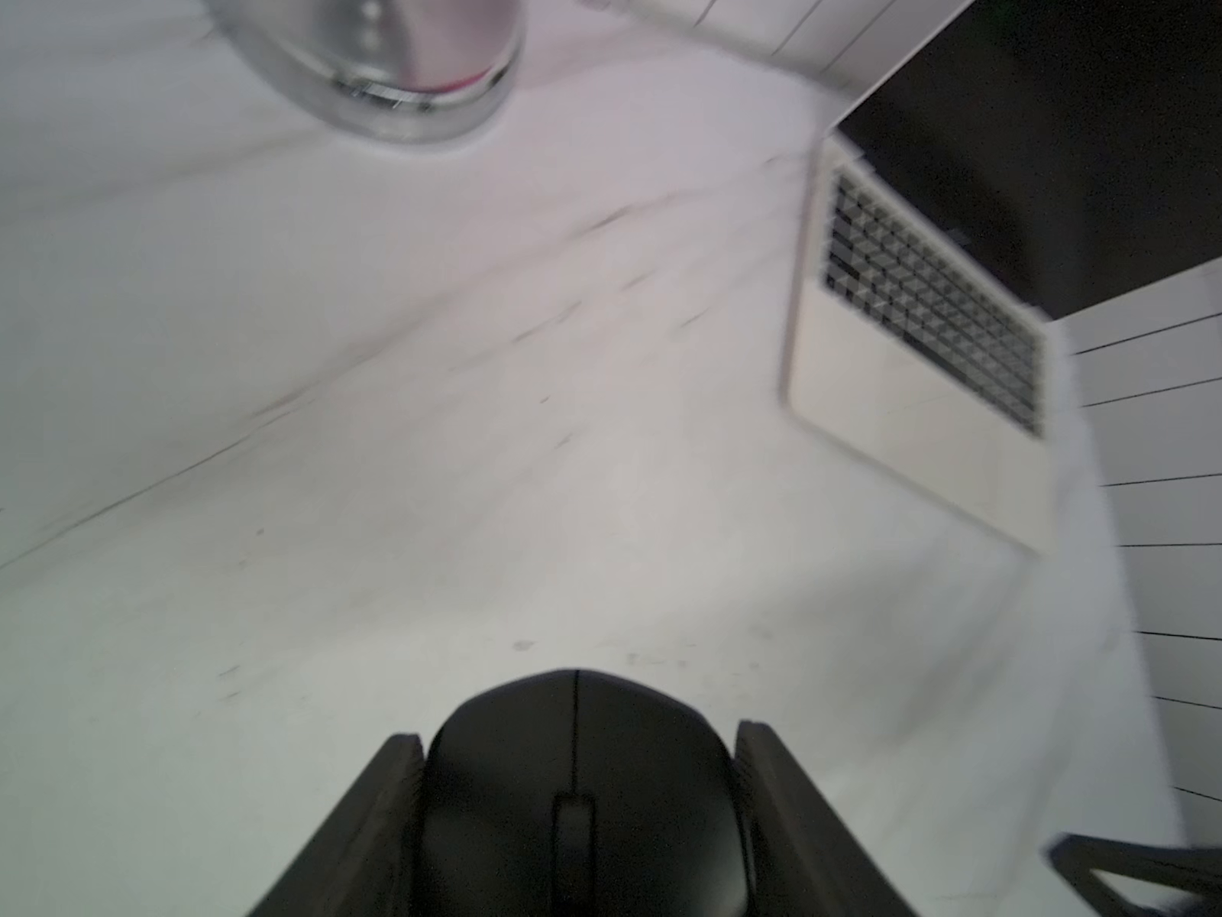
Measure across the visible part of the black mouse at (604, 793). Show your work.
Actual size ≈ 4.7 cm
Edges: (421, 793), (735, 793)
Apparent size = 735 - 421 = 314 px
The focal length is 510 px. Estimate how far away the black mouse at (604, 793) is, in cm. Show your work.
Depth = focal length · actual size / apparent size = 510 · 4.7 / 314 = 7.6 cm
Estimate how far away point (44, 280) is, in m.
0.173
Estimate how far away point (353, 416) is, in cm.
20.9
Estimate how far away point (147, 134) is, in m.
0.190
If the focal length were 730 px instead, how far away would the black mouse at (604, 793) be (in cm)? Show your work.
Depth = focal length · actual size / apparent size = 730 · 4.7 / 314 = 10.9 cm
